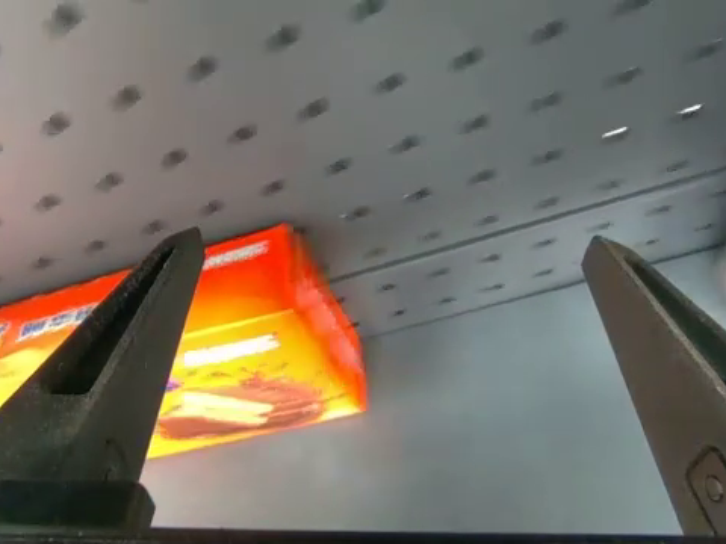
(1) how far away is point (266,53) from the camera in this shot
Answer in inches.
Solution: 5.6in
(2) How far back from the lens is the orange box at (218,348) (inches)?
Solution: 7.1in
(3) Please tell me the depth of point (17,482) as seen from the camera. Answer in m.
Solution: 0.064m
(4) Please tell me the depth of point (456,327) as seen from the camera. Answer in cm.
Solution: 25.8cm
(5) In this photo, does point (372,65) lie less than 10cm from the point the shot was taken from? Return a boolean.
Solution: false
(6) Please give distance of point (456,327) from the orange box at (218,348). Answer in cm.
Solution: 12.8cm
